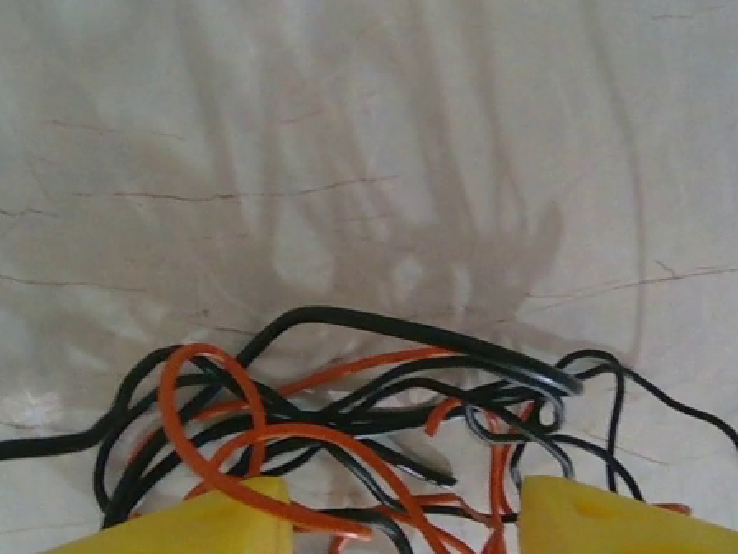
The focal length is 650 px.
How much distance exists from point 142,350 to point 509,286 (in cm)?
6.7

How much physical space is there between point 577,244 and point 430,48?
0.049 metres

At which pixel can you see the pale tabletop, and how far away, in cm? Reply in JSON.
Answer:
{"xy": [409, 65], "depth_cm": 10.3}

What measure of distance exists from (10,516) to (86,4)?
0.081 m

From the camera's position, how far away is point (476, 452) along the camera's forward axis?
135mm

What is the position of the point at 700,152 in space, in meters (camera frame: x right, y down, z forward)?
(0.068, -0.025, 0.127)

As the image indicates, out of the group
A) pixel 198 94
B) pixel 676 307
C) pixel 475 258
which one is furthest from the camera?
pixel 676 307

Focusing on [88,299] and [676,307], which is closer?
[88,299]

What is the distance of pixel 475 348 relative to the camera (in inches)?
4.73

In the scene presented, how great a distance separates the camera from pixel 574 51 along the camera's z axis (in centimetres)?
11.1

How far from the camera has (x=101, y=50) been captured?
0.090 meters

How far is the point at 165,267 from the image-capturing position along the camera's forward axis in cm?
10.2

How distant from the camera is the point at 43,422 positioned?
0.105 meters

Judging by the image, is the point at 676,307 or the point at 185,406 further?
the point at 676,307

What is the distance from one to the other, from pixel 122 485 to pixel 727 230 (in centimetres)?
13.0

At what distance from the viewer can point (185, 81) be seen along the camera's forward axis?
0.309ft

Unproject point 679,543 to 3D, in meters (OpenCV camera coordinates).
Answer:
(0.035, 0.030, 0.070)

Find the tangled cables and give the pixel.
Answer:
(376, 437)

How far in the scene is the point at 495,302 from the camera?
0.124 m
